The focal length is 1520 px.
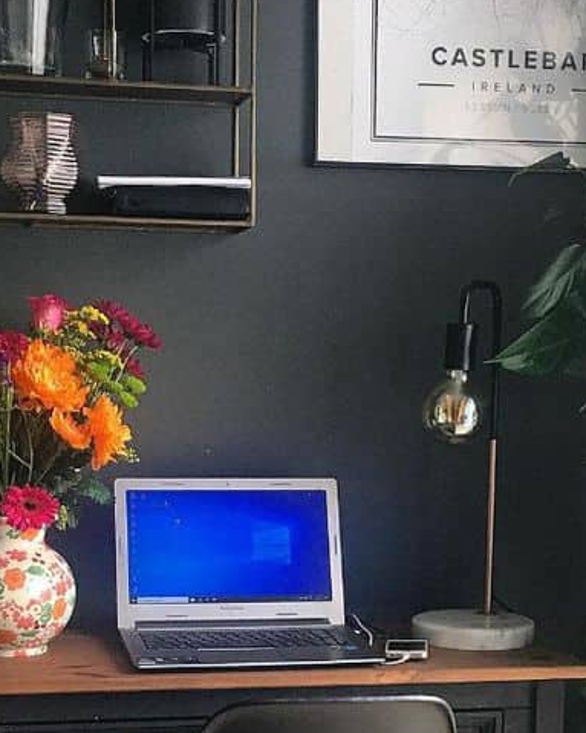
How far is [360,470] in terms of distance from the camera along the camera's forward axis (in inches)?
104

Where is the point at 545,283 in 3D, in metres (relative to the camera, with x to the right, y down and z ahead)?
(0.38, -0.12, 2.30)

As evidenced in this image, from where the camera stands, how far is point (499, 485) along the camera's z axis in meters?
2.68

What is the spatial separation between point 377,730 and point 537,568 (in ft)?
3.51

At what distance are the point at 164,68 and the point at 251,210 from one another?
0.30 m

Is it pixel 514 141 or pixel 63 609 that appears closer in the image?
pixel 63 609

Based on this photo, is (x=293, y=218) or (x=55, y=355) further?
(x=293, y=218)

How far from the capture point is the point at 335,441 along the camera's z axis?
2629mm

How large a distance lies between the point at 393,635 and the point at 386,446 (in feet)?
1.27

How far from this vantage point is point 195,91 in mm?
2425

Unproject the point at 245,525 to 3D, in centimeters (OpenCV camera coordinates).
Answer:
(-8, 26, 246)

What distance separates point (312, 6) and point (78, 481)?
3.00 feet

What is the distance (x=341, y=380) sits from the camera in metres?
2.63

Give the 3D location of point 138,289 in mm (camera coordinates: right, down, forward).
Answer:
(-258, -126, 2563)

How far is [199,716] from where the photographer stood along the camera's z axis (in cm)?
211

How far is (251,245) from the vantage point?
2604mm

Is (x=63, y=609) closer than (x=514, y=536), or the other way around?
(x=63, y=609)

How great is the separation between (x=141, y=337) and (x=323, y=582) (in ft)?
1.65

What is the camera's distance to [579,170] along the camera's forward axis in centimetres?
242

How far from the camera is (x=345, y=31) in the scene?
261 cm

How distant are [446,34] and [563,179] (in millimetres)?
325
